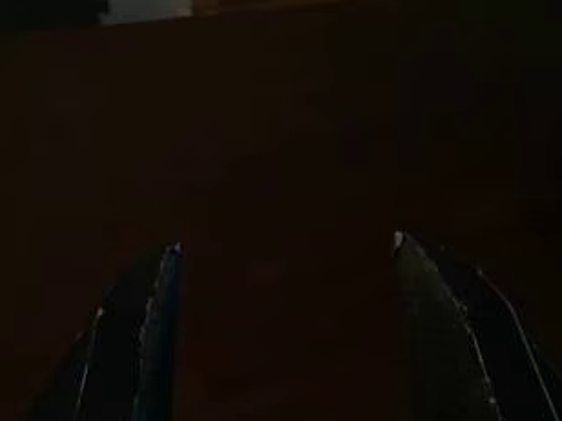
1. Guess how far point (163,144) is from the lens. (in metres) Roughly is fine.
0.40 metres
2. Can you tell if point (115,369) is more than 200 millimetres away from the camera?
no
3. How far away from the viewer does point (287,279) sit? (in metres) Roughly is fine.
0.34 metres
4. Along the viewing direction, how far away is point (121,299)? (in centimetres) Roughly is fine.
9 centimetres
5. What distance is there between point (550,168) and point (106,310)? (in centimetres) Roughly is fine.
38 centimetres
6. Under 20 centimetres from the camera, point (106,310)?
yes
